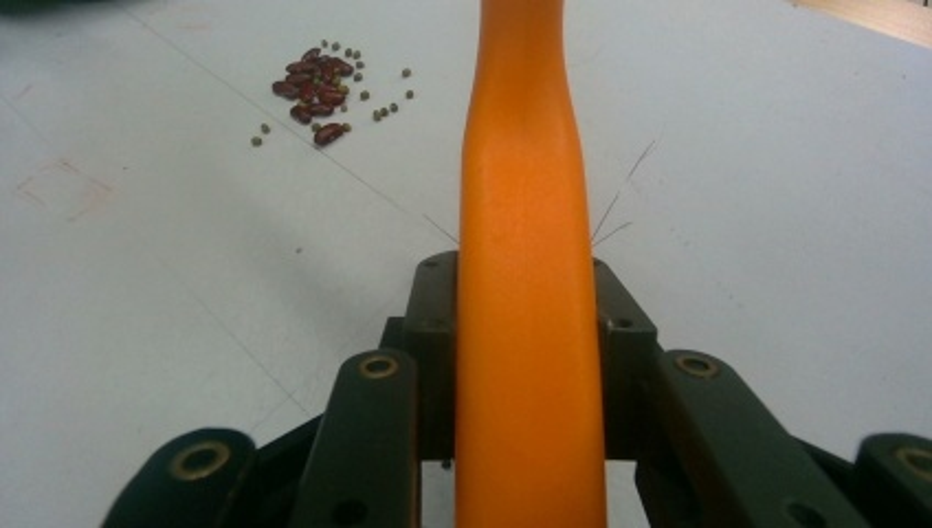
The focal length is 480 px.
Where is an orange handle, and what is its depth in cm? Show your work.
Pixel: (528, 386)
Edges: (460, 264), (592, 264)
Apparent size = 592 − 460 = 132 px
Real size ≈ 2.2 cm
Distance from the camera = focal length × real size / apparent size = 480 × 2.2 / 132 = 8.0 cm
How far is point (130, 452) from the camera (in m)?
0.172
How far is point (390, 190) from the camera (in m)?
0.236
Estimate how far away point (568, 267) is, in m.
0.079
